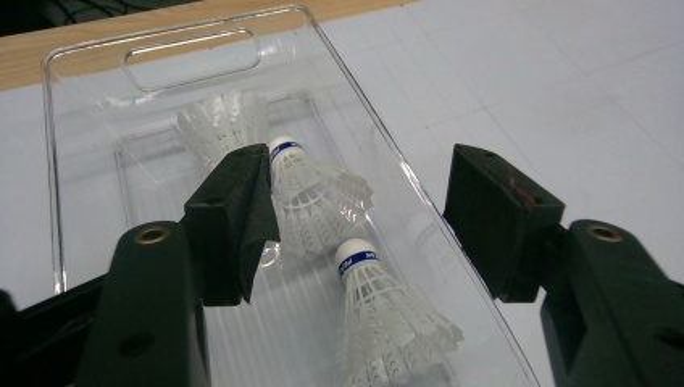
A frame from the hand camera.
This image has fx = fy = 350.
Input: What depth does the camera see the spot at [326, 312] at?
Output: 21.1 cm
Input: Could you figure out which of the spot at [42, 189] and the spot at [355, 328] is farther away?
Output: the spot at [42, 189]
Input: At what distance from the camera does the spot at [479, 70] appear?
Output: 32.4 cm
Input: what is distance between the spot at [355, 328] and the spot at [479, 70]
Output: 26.9 cm
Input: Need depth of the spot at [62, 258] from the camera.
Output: 14.6 cm
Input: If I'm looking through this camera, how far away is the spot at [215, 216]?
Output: 7.8 cm
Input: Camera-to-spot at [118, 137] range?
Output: 25.9 cm
